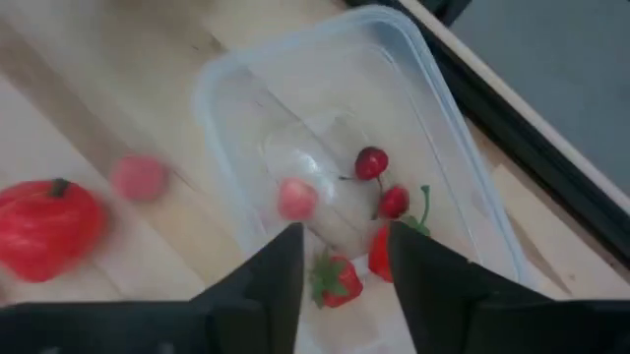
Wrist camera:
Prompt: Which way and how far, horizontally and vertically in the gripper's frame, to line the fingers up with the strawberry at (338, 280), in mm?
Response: 4 millimetres right, 78 millimetres down.

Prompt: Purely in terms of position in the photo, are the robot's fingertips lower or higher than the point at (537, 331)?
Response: Higher.

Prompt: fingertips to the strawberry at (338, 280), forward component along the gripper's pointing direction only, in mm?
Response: Approx. 73 millimetres.

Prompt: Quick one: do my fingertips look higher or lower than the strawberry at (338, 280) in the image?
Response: Higher.

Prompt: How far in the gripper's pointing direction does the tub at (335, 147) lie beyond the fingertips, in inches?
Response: Approx. 5.4 inches.

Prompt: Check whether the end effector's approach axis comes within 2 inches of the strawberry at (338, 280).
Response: No.

